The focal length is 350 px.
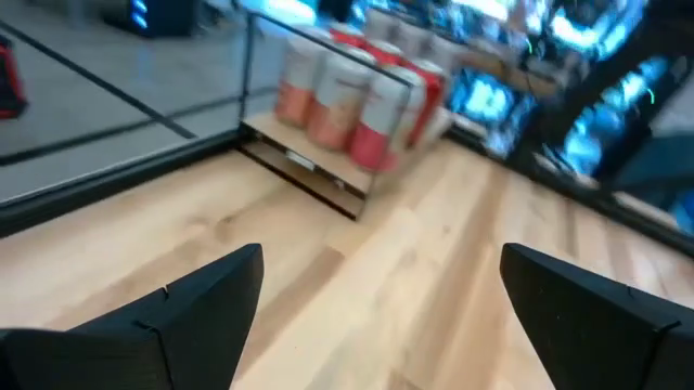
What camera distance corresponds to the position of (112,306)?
254 millimetres

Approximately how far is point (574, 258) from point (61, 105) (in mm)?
2253

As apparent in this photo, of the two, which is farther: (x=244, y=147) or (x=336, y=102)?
(x=244, y=147)

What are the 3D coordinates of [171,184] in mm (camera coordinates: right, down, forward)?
(-195, -13, 383)

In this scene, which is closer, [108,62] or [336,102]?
[336,102]

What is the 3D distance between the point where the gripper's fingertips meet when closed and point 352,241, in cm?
29.7

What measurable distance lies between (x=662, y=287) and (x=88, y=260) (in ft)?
2.470

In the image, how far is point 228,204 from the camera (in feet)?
1.271

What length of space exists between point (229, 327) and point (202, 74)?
2.829 m

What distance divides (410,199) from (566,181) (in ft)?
1.275

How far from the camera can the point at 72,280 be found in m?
0.260

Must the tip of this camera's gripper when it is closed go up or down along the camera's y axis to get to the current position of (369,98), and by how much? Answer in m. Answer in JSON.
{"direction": "up", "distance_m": 0.129}

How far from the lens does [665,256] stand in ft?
2.077

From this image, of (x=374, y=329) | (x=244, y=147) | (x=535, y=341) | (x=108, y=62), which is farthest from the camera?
(x=108, y=62)

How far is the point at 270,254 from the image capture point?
1.135 ft

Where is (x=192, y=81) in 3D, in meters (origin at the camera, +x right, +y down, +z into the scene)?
(-1.084, -0.792, 2.400)

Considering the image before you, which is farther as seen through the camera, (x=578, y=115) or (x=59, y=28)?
(x=59, y=28)

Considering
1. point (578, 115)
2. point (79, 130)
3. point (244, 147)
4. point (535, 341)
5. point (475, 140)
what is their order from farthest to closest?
point (79, 130)
point (475, 140)
point (578, 115)
point (244, 147)
point (535, 341)

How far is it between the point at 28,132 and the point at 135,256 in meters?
1.779

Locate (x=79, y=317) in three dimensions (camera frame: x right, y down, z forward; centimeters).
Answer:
(-18.7, 8.4, 24.0)

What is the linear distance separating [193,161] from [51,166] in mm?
1431

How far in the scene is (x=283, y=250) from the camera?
35.6 centimetres

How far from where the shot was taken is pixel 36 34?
229.4 centimetres

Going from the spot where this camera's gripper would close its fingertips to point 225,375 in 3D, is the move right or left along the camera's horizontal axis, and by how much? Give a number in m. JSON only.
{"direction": "left", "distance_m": 0.040}

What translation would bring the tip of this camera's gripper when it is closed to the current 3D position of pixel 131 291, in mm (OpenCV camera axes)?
(-178, 54, 158)

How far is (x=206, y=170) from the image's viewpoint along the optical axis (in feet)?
1.387

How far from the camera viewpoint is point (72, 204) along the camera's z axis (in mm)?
310
